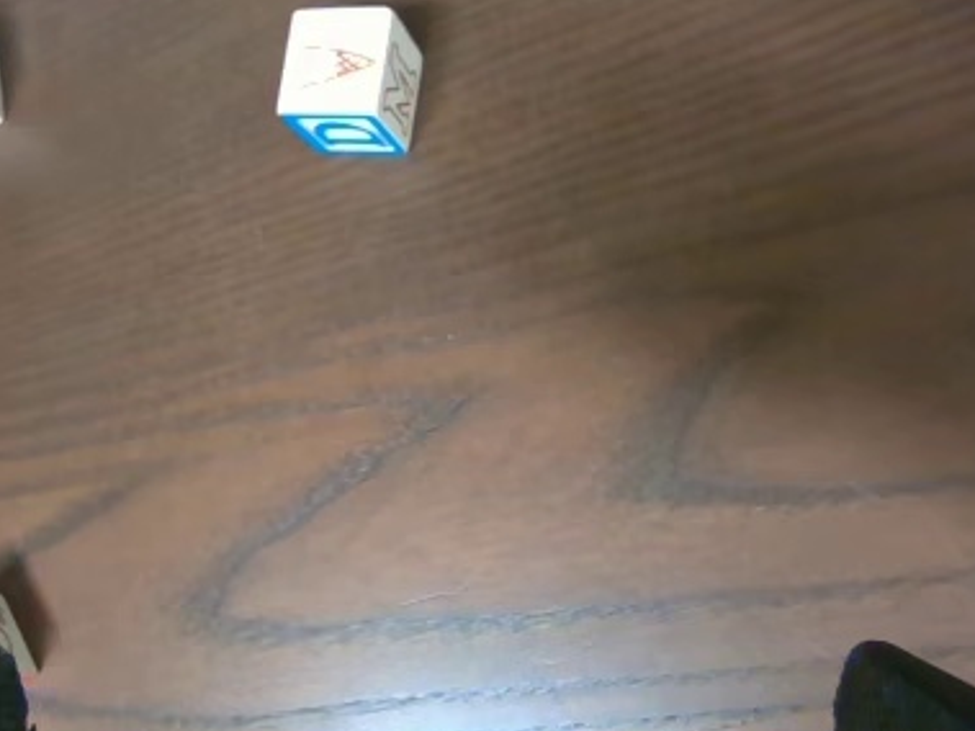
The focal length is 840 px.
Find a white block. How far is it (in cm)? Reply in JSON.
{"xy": [351, 86], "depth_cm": 22.3}
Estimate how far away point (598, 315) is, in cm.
22.5
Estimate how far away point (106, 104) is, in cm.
28.4
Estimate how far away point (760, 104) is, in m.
0.22
